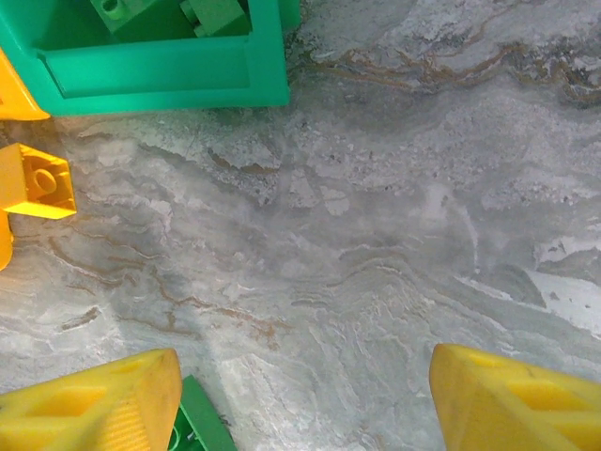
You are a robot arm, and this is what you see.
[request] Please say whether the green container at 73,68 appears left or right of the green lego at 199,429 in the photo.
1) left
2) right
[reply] 1
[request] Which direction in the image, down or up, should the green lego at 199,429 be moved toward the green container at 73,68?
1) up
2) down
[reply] 1
